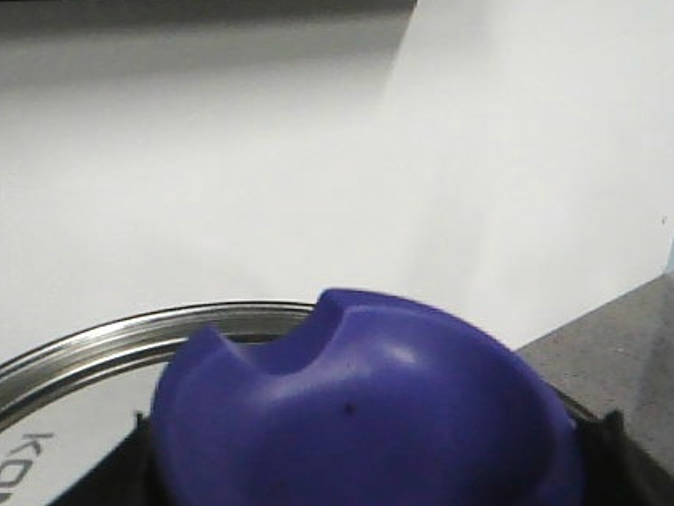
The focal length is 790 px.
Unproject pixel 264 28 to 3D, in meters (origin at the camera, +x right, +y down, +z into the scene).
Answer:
(-0.033, -0.101, 0.361)

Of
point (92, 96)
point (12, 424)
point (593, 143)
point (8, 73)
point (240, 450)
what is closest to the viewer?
point (240, 450)

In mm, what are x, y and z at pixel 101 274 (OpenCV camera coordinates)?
(-102, 9, 354)

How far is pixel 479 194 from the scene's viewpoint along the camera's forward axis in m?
0.516

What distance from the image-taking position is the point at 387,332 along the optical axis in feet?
0.442

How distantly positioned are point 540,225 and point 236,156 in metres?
0.285

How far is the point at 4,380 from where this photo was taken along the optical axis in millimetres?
170

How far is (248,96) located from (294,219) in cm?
7.6

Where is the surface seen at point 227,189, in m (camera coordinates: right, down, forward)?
(-0.052, -0.030, 0.382)

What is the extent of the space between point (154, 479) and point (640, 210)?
0.654 m

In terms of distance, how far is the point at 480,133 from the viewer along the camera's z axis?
49.1 cm

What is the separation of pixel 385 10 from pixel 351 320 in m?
0.301

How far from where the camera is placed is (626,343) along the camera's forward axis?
0.647 meters

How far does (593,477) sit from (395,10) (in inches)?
13.51

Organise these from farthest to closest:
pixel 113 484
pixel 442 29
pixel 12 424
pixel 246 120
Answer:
pixel 442 29
pixel 246 120
pixel 12 424
pixel 113 484

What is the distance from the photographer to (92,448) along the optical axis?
162 mm

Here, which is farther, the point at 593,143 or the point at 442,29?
the point at 593,143

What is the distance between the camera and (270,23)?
0.362 meters

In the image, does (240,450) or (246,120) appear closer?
(240,450)

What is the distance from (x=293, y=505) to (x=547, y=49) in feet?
1.466

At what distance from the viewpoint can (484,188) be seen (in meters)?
0.516

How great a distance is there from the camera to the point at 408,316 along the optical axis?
136 millimetres

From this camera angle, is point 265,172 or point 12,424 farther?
point 265,172
